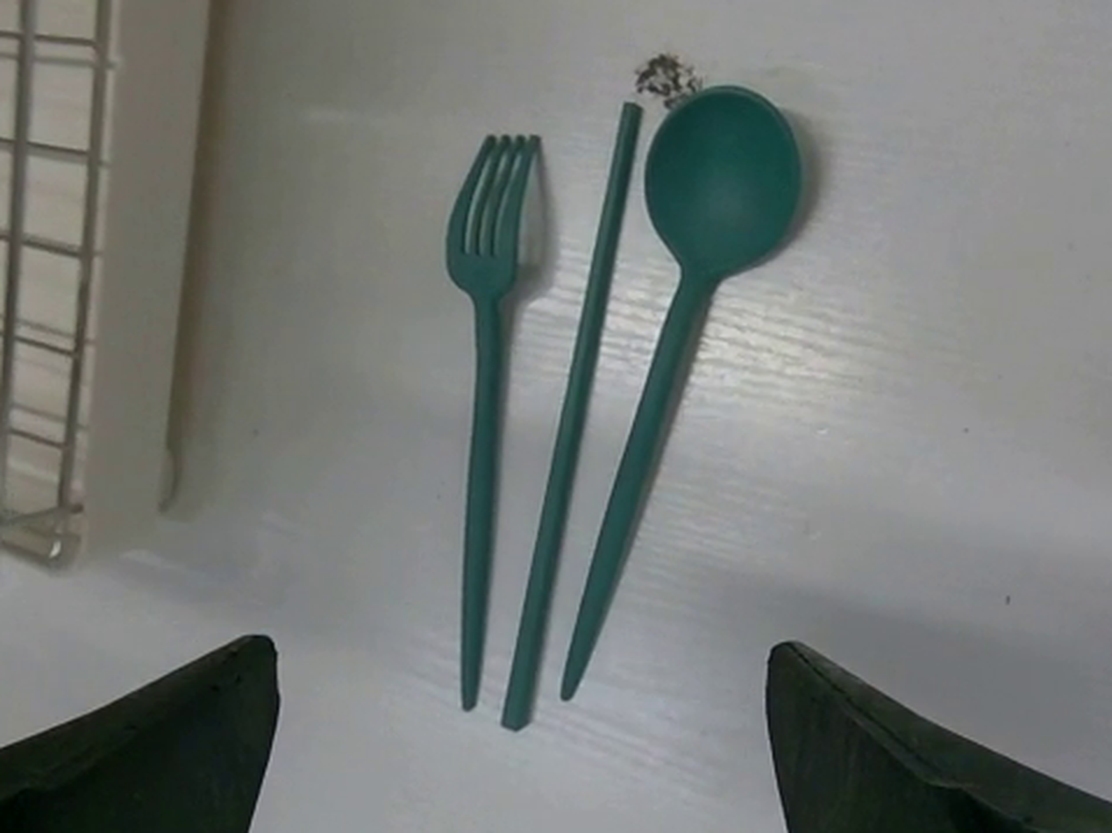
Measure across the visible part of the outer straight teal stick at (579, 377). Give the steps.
Physical span ≈ 18.8 cm
Endpoints: (514, 730), (630, 103)
Apparent span = √((630 - 514)² + (730 - 103)²) = 638 px
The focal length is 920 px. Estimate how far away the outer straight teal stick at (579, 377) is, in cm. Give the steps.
Distance from the camera = focal length · physical span / apparent span = 920 · 18.8 / 638 = 27.1 cm
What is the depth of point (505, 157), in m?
0.266
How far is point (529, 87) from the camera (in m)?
0.262
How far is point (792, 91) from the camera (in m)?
0.233
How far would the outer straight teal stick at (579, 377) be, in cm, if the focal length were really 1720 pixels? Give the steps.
Distance from the camera = focal length · physical span / apparent span = 1720 · 18.8 / 638 = 50.7 cm
